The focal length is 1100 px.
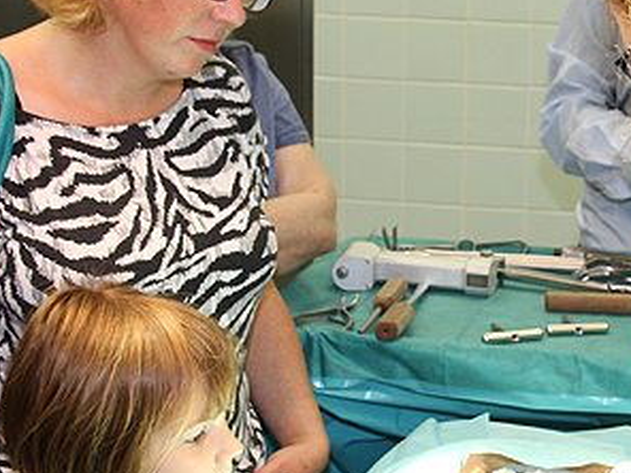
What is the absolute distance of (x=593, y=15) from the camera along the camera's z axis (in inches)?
113

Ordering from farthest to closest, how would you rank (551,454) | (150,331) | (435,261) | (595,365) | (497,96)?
(497,96)
(435,261)
(595,365)
(551,454)
(150,331)

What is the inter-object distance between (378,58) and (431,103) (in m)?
0.24

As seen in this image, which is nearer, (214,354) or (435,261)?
(214,354)

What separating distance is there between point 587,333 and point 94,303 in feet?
3.87

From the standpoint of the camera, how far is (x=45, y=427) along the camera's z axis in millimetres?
1332

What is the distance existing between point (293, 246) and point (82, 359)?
0.96m

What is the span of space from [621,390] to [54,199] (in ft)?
3.61

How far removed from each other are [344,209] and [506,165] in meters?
0.62

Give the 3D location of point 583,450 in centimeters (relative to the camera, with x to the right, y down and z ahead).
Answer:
(43, 34, 172)

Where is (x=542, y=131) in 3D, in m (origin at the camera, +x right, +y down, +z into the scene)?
(0.63, -0.29, 3.02)

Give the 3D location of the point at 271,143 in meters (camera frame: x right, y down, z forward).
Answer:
(-0.09, -0.20, 2.45)

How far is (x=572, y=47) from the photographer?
2.94m

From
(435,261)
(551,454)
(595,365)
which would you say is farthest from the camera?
(435,261)

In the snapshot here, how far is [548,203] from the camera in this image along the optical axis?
3.92 meters

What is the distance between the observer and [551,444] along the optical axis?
1.75 metres

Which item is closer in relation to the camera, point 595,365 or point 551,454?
point 551,454

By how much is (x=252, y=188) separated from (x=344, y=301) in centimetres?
67

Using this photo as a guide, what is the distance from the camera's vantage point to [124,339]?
1327 mm

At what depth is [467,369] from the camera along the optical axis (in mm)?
2143

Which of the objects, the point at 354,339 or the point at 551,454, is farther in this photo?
the point at 354,339

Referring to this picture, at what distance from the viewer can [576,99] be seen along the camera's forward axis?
290cm

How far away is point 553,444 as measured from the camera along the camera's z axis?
1.75 meters
